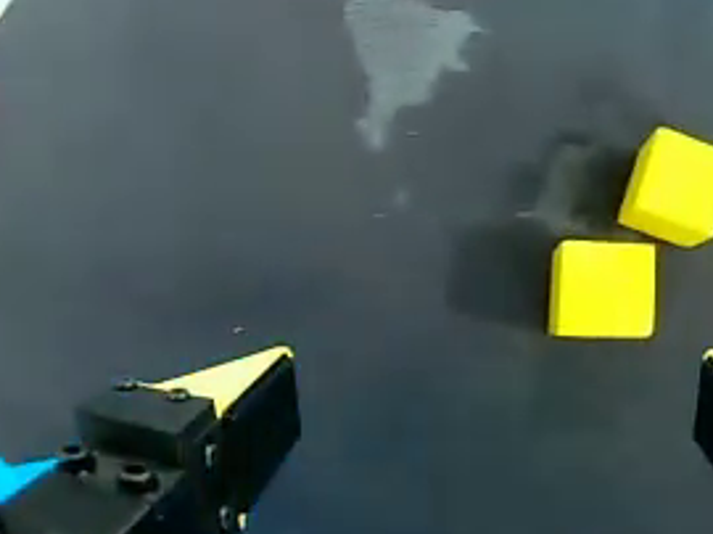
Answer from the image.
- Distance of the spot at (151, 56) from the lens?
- Its depth is about 24 centimeters.
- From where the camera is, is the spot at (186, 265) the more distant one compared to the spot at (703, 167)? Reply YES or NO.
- YES
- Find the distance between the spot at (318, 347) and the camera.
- It's about 21 centimeters away.
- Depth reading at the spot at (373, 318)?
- Close to 20 centimeters.
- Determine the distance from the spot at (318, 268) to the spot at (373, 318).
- It's about 3 centimeters.
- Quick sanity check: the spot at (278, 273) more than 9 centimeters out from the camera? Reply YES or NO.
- YES
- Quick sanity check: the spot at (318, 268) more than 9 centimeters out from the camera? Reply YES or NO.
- YES
